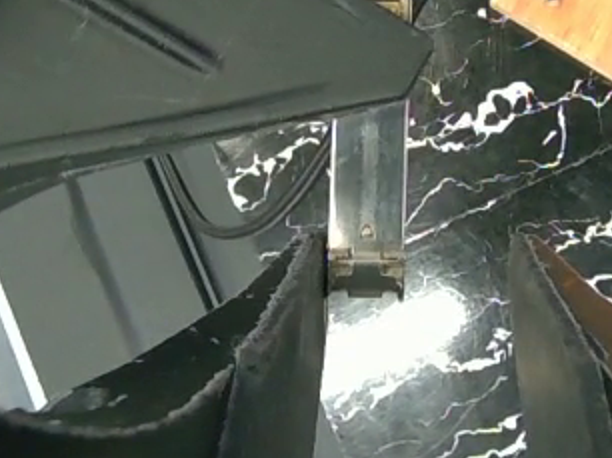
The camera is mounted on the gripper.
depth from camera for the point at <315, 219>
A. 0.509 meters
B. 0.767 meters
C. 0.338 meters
A. 0.509 meters
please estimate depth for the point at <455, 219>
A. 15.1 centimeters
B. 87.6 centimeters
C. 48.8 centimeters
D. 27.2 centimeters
C. 48.8 centimeters
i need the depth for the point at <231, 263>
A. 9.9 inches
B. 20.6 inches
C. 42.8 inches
B. 20.6 inches
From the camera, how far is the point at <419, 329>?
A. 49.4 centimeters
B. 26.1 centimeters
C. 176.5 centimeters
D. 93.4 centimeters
A. 49.4 centimeters
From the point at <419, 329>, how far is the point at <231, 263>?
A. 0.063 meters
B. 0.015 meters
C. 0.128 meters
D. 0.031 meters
C. 0.128 meters
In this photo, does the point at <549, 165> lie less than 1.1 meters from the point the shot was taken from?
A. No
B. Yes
B. Yes
